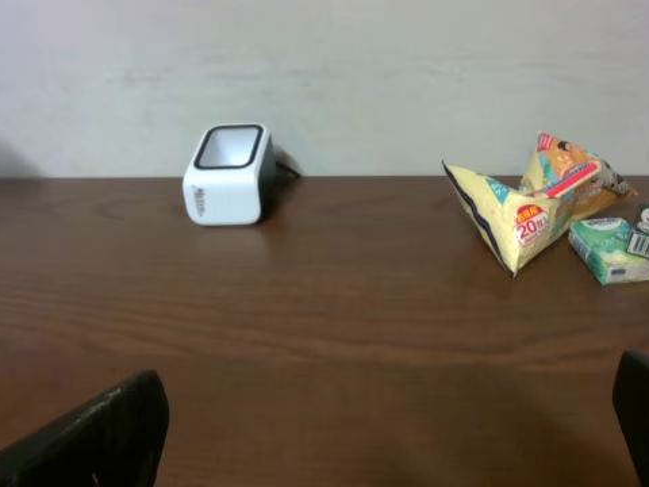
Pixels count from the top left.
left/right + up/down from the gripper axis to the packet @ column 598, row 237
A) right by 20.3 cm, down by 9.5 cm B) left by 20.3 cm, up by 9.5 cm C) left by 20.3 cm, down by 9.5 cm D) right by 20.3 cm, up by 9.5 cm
A) right by 20.3 cm, down by 9.5 cm

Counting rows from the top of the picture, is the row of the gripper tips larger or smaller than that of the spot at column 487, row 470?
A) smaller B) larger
A) smaller

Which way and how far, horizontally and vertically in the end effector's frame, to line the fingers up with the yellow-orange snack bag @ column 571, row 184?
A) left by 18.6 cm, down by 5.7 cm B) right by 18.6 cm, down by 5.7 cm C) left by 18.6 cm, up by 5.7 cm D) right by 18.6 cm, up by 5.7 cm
B) right by 18.6 cm, down by 5.7 cm

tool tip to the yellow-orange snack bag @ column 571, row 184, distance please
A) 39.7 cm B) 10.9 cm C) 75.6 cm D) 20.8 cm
A) 39.7 cm

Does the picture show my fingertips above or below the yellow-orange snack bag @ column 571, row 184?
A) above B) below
B) below

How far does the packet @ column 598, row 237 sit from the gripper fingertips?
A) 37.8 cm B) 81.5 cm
A) 37.8 cm

